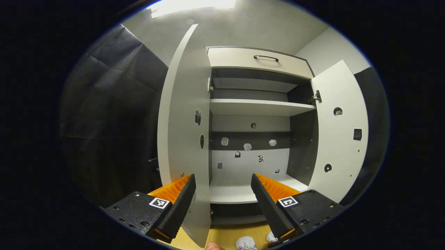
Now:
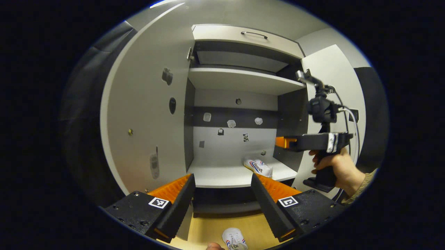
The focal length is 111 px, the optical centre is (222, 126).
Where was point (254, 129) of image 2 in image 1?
[268, 150]
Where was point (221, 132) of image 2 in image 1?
[238, 155]
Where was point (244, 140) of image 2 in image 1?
[259, 160]
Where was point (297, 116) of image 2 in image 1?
[309, 136]
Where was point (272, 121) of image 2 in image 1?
[285, 141]
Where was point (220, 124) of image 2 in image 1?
[237, 148]
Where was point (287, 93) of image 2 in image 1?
[298, 114]
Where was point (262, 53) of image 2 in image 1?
[274, 78]
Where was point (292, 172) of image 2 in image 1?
[303, 186]
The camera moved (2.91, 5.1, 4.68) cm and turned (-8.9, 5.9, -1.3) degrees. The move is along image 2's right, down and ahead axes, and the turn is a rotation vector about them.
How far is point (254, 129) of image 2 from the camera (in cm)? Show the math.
Match in image 1: (268, 150)
Lens distortion: too large to triangulate
Depth by eye ≈ 60.8 cm
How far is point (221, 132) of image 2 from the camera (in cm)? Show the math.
Match in image 1: (238, 155)
Lens distortion: too large to triangulate
Depth by eye ≈ 59.8 cm
